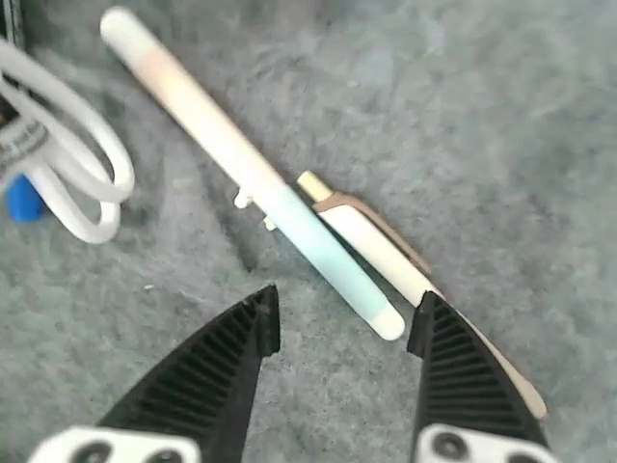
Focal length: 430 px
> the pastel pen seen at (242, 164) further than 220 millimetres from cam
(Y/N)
N.
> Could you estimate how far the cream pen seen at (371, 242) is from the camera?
158 millimetres.
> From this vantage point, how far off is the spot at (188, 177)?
149 millimetres.
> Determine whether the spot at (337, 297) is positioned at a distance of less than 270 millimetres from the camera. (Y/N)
Y.
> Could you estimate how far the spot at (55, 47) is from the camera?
136 millimetres.
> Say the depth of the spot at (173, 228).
153 millimetres.
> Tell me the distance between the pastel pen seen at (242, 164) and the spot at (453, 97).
76 millimetres.
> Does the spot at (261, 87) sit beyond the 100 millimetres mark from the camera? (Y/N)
Y.
